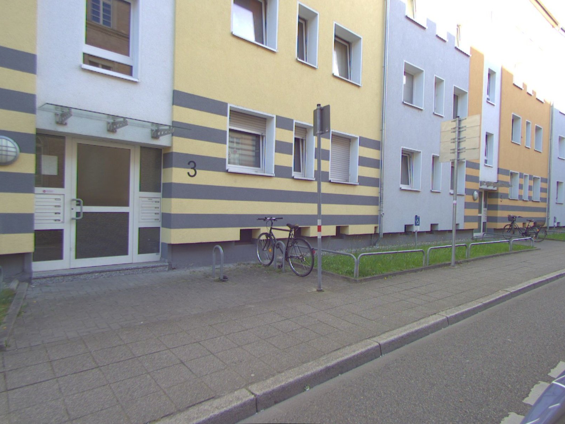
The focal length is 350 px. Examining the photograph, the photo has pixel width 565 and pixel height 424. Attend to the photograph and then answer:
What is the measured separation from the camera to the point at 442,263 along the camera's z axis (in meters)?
8.34

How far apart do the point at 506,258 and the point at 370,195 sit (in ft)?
13.3

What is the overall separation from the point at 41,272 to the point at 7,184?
4.51ft

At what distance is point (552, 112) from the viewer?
20.8 metres

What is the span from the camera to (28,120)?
504cm

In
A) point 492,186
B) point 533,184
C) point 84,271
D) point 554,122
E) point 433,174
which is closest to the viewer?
point 84,271

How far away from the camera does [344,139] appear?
33.5ft

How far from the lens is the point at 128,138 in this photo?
238 inches

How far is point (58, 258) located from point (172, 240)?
1817mm

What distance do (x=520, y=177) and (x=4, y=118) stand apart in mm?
20967

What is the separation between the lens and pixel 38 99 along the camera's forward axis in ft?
16.9

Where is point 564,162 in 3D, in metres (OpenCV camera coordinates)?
(17.75, -2.99, 22.10)

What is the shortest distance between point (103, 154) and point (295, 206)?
4390mm

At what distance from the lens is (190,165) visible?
22.0 feet

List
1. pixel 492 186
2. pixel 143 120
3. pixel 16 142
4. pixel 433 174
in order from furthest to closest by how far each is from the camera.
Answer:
pixel 492 186 > pixel 433 174 > pixel 143 120 > pixel 16 142

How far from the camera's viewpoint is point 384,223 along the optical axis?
1116cm

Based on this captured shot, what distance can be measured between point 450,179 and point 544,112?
11.3 m

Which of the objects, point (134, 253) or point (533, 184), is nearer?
point (134, 253)

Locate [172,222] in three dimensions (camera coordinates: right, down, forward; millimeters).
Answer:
(-2045, 178, 6517)

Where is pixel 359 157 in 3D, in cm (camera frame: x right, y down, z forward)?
(223, -153, 1019)

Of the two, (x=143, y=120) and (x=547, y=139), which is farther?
(x=547, y=139)

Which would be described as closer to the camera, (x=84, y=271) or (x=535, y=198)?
(x=84, y=271)

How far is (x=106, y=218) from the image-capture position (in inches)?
243
